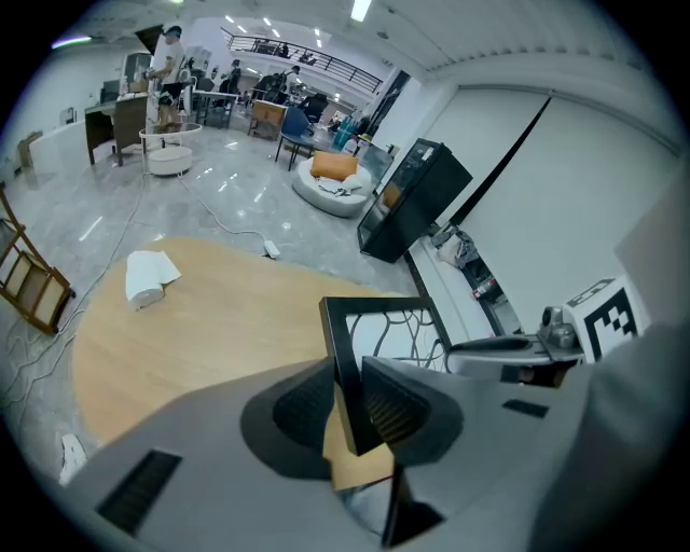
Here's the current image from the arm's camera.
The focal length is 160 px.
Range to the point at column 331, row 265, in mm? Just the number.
1179
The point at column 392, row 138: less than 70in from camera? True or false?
False
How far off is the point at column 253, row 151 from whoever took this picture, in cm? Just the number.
195.4
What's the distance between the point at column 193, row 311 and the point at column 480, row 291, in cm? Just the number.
157.2
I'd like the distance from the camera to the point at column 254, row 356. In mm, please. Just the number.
264
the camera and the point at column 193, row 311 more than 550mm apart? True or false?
False
